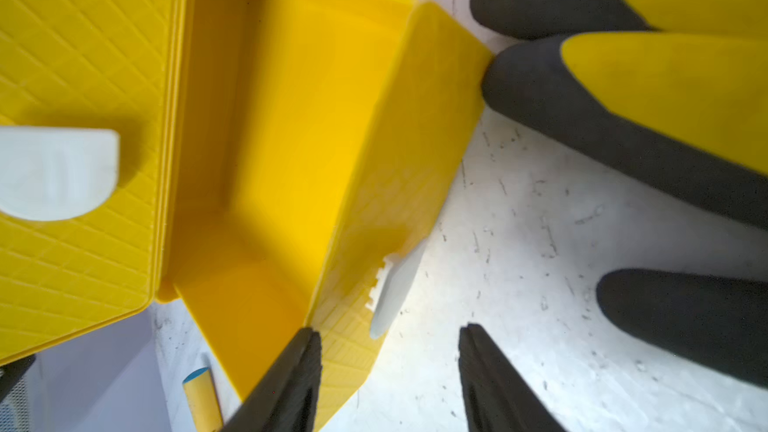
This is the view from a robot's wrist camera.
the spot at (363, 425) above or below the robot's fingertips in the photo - Below.
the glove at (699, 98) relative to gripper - Right by 66 millimetres, up by 73 millimetres, forward by 0 millimetres.
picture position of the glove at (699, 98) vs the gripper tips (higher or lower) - Higher.
